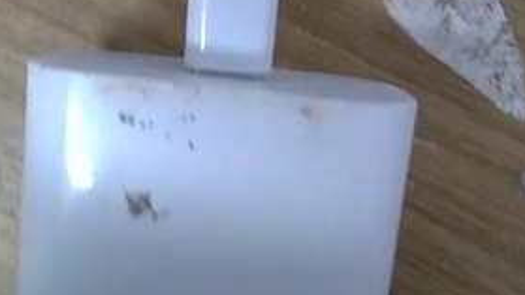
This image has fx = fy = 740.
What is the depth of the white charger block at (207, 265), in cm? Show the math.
Real size ~ 4.0 cm
Endpoints: (21, 246), (387, 285)
Size in pixels = sqrt((387 - 21)**2 + (285 - 246)**2) = 368 px
Depth = focal length * real size / size in pixels = 740 * 4.0 / 368 = 8.0 cm
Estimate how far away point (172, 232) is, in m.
0.076
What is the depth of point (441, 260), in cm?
10.2
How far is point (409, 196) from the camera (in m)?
0.100
